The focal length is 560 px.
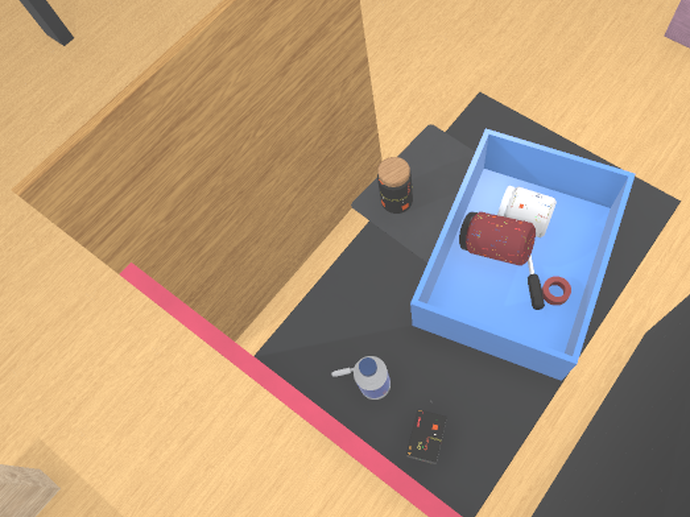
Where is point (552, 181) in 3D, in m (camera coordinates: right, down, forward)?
(0.431, -0.161, 1.143)

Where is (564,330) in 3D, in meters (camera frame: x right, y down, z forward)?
(0.420, 0.137, 1.033)

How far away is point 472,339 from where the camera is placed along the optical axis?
1.004 m

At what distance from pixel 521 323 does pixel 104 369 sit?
135.5cm

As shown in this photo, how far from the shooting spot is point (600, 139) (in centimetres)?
194.5

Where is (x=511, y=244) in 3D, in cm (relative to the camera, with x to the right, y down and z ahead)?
(30.9, -2.6, 102.2)

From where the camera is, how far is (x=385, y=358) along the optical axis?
106.5cm

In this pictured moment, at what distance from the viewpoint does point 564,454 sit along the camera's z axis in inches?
59.54

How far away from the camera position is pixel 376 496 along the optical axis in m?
1.544

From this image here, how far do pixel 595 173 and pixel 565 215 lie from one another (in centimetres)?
11.1

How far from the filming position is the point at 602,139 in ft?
6.378

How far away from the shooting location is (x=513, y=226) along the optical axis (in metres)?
1.031

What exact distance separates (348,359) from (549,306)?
1.325 feet

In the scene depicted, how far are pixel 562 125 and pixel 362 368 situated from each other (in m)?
1.463

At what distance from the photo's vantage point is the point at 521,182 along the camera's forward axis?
118.5 cm

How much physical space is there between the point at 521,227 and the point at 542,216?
0.223 ft

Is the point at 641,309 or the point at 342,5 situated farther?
the point at 641,309

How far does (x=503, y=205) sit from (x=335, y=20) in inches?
24.02

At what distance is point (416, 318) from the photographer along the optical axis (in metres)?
1.036
